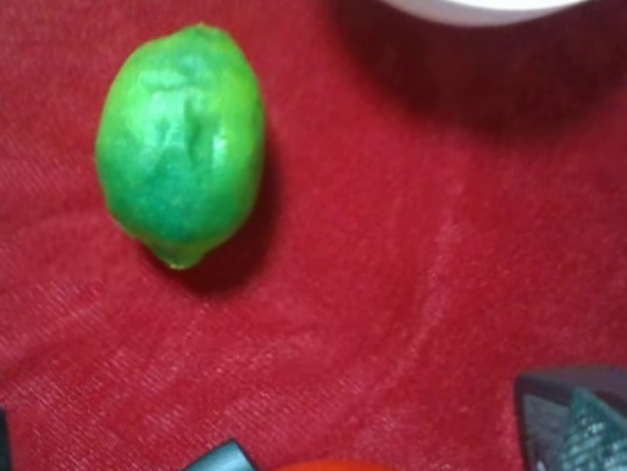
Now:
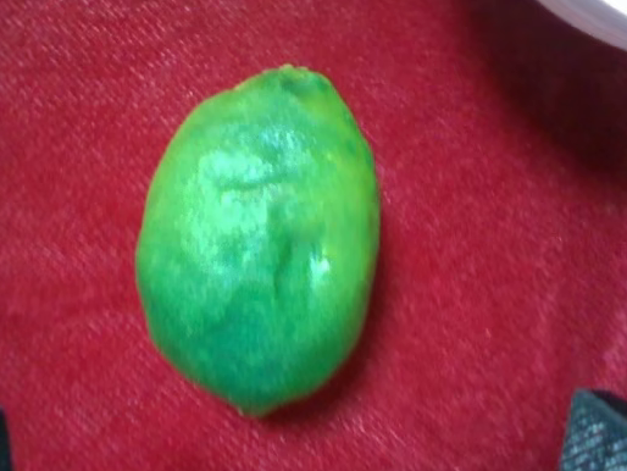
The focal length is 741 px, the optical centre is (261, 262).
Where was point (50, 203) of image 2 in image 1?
[34, 135]
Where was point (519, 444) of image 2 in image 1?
[379, 304]
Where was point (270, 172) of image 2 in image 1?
[185, 80]
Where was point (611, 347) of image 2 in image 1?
[441, 233]
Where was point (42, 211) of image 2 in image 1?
[27, 142]
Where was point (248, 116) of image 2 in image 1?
[170, 49]
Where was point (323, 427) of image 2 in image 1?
[238, 296]
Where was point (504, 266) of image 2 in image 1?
[362, 178]
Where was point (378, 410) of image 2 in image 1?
[277, 282]
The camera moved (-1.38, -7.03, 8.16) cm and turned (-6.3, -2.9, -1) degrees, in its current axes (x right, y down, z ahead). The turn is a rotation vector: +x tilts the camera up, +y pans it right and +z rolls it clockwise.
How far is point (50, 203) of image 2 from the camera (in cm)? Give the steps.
Match in image 1: (34, 135)
Lens distortion: small
With the camera's turn undone = (34, 135) rotated by (6.3, 2.9, 1) degrees = (72, 48)
Disparity in y = 48 − 203 = -155 px
Pixels from centre = 48 − 262 = -214 px
Depth = (focal length × move down − pixels from centre × move ahead) ÷ disparity = (741 × (-7.03) − (-214) × 8.16) ÷ (-155) = (-5209.23 − (-1746.24)) ÷ (-155) = -3462.99 ÷ (-155) = 22.3 cm
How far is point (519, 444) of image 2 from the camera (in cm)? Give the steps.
Match in image 1: (379, 304)
Lens distortion: small
With the camera's turn undone = (379, 304) rotated by (6.3, 2.9, 1) degrees = (418, 225)
Disparity in y = 225 − 444 = -219 px
Pixels from centre = 225 − 262 = -37 px
Depth = (focal length × move down − pixels from centre × move ahead) ÷ disparity = (741 × (-7.03) − (-37) × 8.16) ÷ (-219) = (-5209.23 − (-301.92)) ÷ (-219) = -4907.31 ÷ (-219) = 22.4 cm
